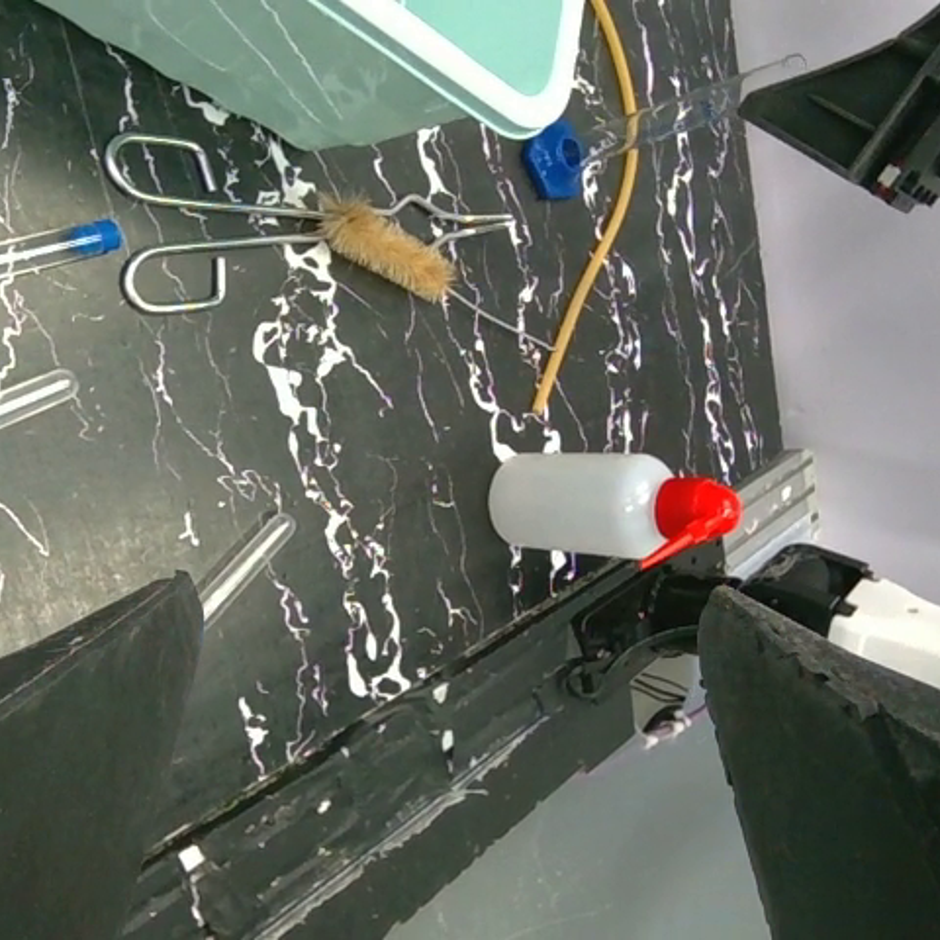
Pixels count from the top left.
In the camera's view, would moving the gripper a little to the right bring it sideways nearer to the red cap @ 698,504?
yes
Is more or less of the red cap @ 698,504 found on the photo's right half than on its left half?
more
